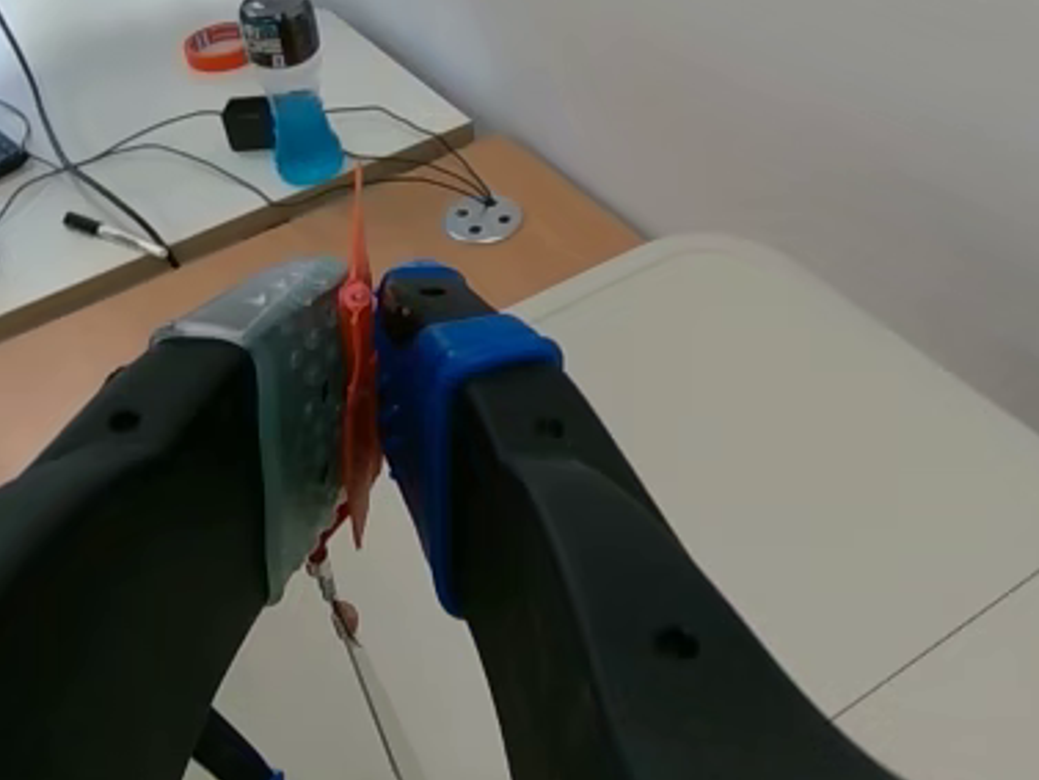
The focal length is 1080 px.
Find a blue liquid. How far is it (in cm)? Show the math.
Location: (307, 152)
Endpoints: (306, 91), (311, 185)
Size in pixels = √((311 − 306)² + (185 − 91)²) = 94 px
Actual size ≈ 9.6 cm
Depth = focal length × actual size ÷ size in pixels = 1080 × 9.6 ÷ 94 = 110.3 cm
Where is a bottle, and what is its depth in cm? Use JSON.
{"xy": [282, 42], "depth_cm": 99.0}
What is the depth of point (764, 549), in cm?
46.4
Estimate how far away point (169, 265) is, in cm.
102.9
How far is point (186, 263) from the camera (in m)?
1.034
